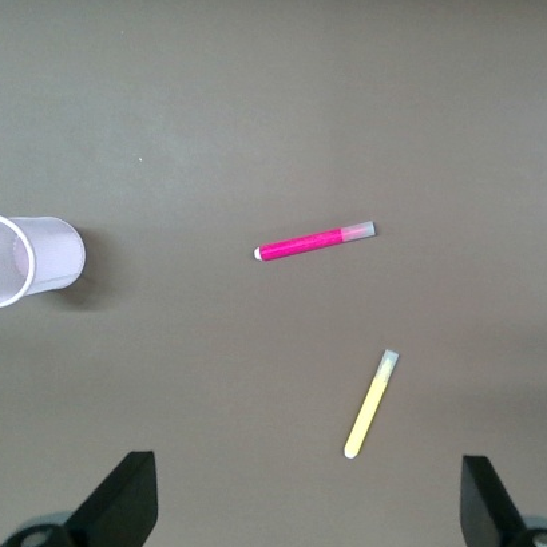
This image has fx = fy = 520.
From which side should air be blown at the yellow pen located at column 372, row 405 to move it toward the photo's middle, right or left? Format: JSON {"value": "right"}
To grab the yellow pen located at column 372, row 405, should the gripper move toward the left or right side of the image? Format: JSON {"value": "right"}
